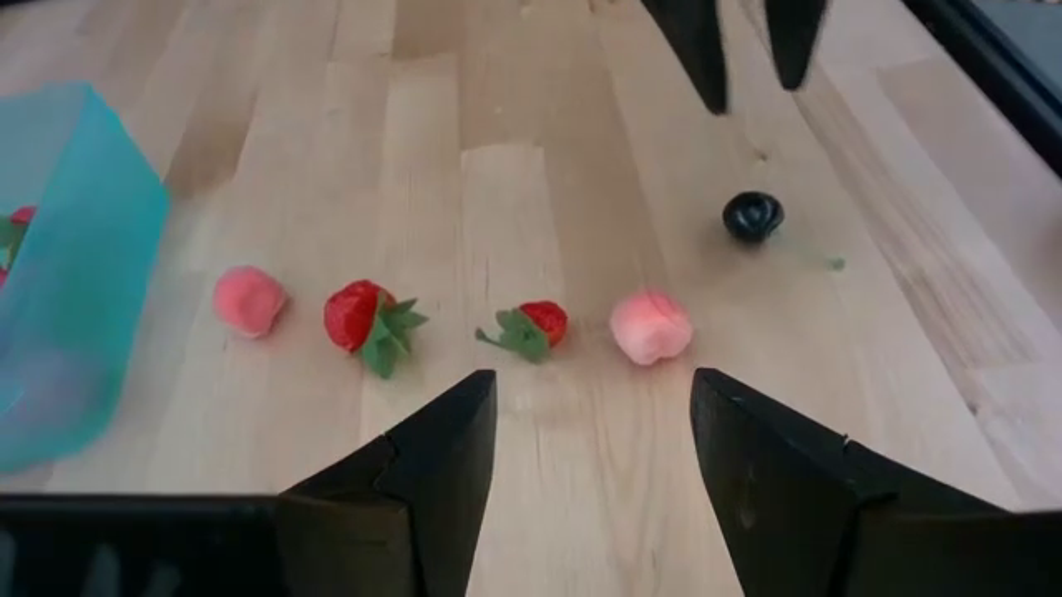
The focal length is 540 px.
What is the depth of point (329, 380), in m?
0.238
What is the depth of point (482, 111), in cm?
32.6
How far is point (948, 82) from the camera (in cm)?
29.2
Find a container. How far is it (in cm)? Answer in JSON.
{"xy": [75, 168], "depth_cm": 24.8}
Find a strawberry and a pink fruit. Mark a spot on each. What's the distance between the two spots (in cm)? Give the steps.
Strawberry: at (533, 324), depth ≈ 21.5 cm
Pink fruit: at (651, 325), depth ≈ 20.4 cm
Offset across the image ≈ 4.5 cm
Depth offset = 21.5 − 20.4 = 1.1 cm
Distance = √(offset across the image² + depth offset²) = √(4.5² + 1.1²) = 4.6 cm
